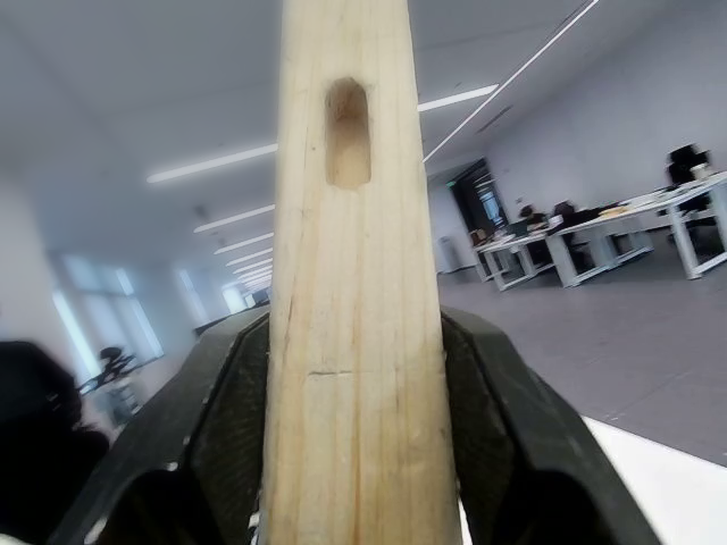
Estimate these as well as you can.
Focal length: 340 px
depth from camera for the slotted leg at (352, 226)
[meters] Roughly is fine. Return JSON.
{"answer_m": 0.08}
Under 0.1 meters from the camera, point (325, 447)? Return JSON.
{"answer": true}
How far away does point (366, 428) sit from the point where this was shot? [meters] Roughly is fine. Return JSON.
{"answer_m": 0.07}
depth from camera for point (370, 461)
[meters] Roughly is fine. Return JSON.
{"answer_m": 0.07}
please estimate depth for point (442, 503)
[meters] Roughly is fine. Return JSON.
{"answer_m": 0.07}
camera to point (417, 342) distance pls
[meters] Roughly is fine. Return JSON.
{"answer_m": 0.07}
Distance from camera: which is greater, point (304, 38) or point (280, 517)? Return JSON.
{"answer": "point (304, 38)"}
